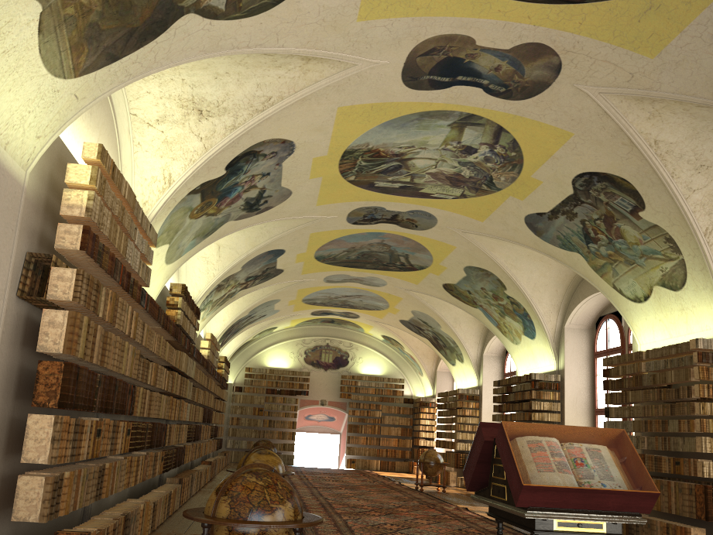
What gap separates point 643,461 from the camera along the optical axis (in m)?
13.7

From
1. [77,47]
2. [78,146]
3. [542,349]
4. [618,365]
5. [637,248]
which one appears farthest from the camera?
[542,349]

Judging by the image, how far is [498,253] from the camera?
754 inches

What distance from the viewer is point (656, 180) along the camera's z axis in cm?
1230

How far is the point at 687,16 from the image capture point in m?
8.88

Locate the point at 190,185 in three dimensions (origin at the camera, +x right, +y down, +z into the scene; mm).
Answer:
(-2898, -1426, 11970)

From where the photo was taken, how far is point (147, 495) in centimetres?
1179

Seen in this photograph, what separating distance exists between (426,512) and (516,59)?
35.4 feet

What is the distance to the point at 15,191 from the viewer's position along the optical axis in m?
6.81

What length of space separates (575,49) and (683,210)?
4192mm

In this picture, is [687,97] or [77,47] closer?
[77,47]

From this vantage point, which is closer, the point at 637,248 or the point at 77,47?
the point at 77,47

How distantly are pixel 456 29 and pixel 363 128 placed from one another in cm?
335

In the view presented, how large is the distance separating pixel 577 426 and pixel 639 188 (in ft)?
24.8

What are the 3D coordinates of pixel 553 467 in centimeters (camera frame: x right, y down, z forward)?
(176, 178, 610)

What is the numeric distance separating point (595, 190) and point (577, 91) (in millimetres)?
3144

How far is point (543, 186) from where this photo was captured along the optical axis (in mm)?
14459

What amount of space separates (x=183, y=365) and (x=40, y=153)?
9699mm

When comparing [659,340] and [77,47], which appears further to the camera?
[659,340]

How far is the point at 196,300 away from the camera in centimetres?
1927

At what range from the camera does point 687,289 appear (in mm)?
13652

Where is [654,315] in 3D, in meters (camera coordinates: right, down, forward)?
(6.51, 1.05, 15.02)

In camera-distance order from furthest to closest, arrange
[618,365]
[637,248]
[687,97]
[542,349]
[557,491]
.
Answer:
1. [542,349]
2. [618,365]
3. [637,248]
4. [687,97]
5. [557,491]
